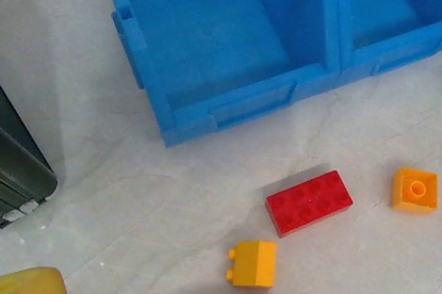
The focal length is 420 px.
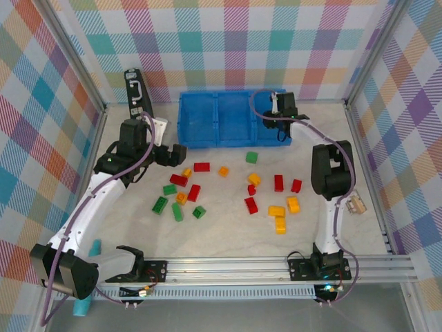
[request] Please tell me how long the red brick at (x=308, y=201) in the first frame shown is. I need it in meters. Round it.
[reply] 0.07
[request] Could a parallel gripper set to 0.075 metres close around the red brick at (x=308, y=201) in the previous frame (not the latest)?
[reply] Yep
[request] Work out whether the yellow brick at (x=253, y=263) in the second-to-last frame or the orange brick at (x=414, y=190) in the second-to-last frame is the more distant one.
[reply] orange brick
